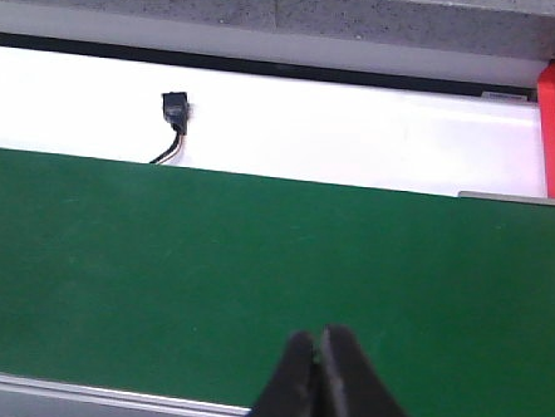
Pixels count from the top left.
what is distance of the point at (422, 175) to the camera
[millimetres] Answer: Around 477 millimetres
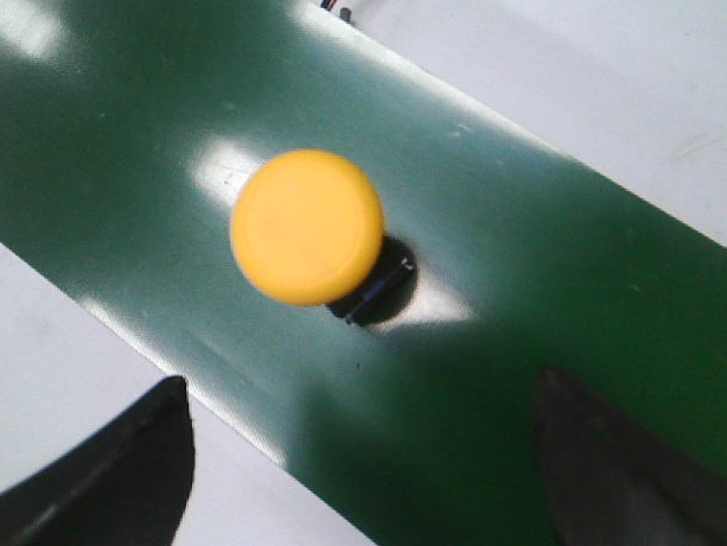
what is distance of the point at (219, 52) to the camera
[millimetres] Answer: Around 228 millimetres
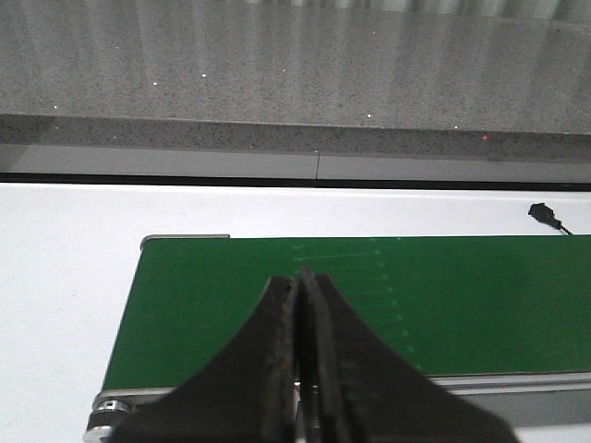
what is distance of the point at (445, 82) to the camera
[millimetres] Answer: Around 710 millimetres
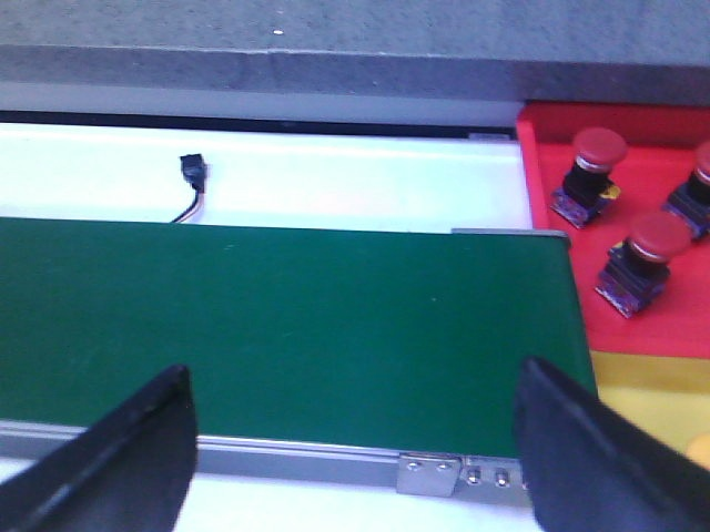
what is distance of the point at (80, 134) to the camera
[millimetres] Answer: Around 552 millimetres
